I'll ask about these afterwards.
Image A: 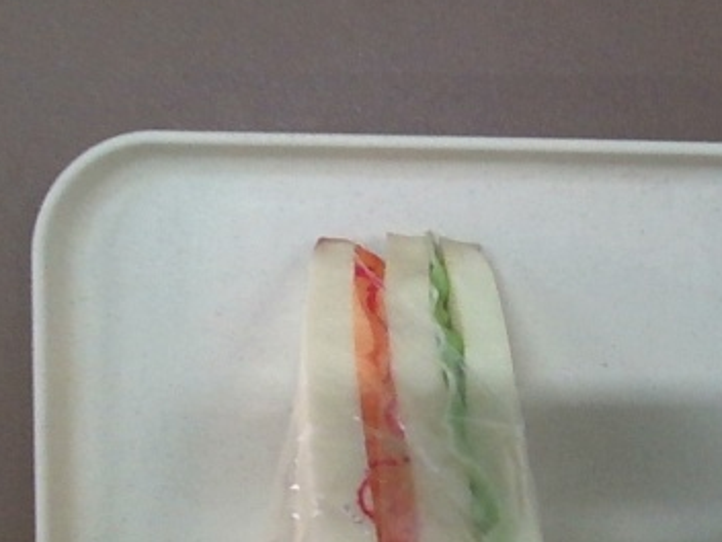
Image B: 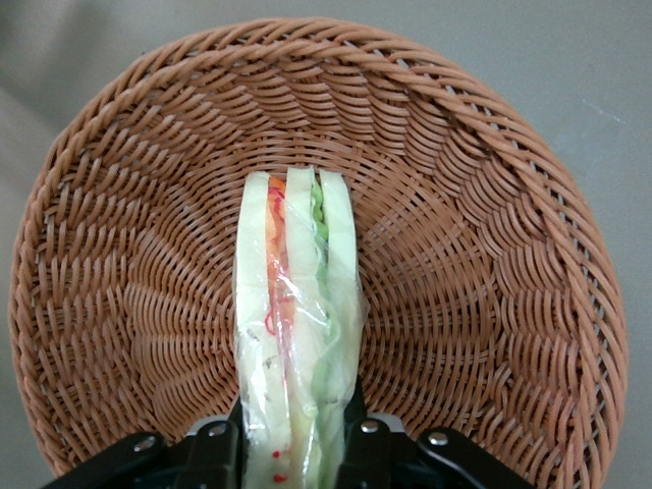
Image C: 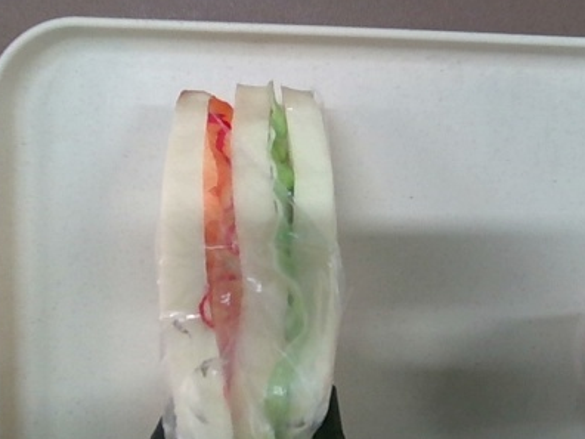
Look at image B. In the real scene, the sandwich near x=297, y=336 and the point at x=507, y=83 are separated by 168 millimetres, point to point.
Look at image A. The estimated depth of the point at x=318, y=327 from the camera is 186 millimetres.
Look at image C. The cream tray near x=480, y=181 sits 216 millimetres from the camera.
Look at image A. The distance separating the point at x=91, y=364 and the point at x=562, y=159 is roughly 143 millimetres.
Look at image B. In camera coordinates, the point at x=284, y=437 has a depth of 124 millimetres.
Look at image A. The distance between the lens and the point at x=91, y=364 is 229 millimetres.
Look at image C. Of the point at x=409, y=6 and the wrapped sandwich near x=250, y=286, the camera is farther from the point at x=409, y=6.
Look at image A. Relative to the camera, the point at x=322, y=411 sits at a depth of 168 millimetres.
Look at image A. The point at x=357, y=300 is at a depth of 191 millimetres.
